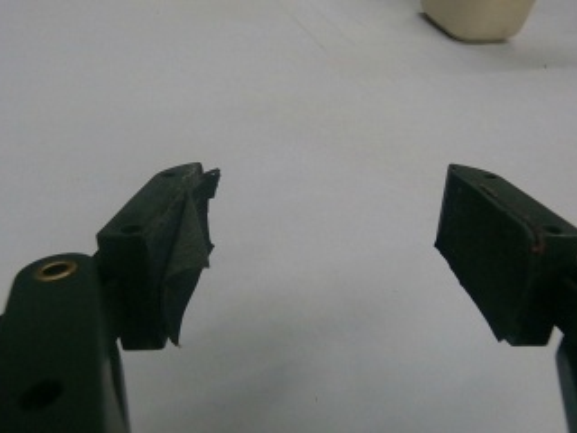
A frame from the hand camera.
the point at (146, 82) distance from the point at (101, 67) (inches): 1.2
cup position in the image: (476, 18)
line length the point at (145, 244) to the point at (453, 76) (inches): 11.9
